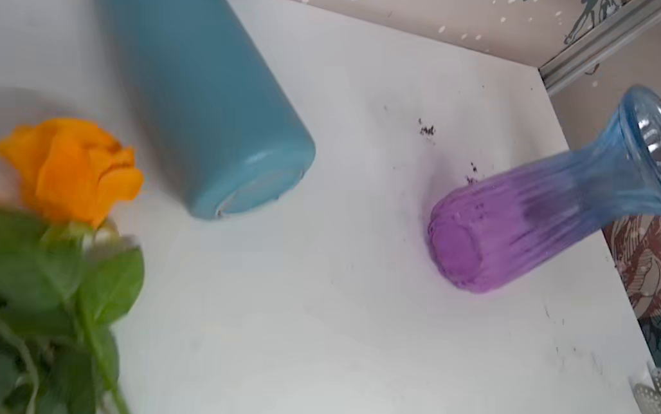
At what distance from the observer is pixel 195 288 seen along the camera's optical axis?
0.318 m

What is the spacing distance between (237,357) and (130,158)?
0.146 metres

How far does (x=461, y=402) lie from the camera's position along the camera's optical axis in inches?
15.69

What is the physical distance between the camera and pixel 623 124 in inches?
11.37

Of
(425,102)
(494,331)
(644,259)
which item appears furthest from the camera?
(644,259)

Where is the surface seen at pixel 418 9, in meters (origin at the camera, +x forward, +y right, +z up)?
(0.573, 0.119, 0.244)

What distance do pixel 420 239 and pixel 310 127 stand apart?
0.156 m

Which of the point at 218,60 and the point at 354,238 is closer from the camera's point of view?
the point at 218,60

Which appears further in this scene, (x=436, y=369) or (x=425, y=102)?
(x=425, y=102)

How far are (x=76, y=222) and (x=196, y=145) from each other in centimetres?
7.9

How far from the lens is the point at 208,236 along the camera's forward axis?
337mm

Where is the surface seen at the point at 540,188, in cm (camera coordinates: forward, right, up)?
(35.5, 17.8, 1.5)

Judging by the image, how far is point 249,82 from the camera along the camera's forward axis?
0.293m

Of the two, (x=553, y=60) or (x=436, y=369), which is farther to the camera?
(x=553, y=60)

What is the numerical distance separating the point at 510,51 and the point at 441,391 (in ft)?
1.793

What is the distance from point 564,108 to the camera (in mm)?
773

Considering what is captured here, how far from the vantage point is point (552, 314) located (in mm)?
517

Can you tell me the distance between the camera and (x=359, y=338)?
37.0 centimetres

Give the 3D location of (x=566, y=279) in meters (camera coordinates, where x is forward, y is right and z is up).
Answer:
(0.560, 0.319, -0.091)

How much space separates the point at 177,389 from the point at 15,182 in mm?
159

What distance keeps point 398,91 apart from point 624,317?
0.457 metres

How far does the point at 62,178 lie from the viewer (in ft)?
0.837

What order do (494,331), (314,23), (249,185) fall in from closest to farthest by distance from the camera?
(249,185) → (494,331) → (314,23)
